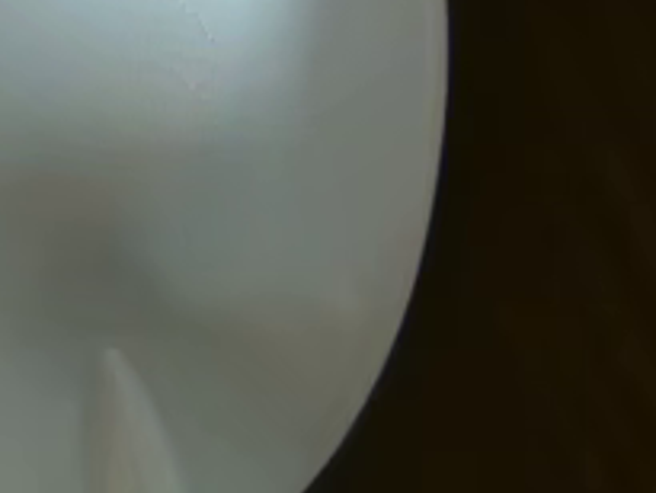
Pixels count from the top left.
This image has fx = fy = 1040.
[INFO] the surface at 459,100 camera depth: 3.0 inches
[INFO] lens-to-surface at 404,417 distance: 3.4 inches
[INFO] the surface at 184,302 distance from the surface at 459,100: 0.9 inches
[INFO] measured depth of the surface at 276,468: 3.3 inches
